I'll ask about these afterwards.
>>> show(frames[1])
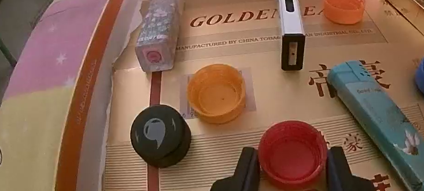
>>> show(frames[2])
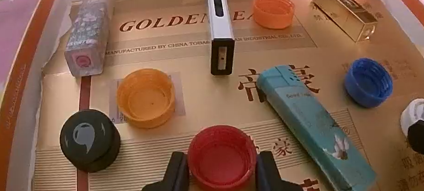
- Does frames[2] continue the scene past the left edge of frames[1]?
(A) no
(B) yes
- A
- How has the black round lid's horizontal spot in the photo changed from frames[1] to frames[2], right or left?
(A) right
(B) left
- B
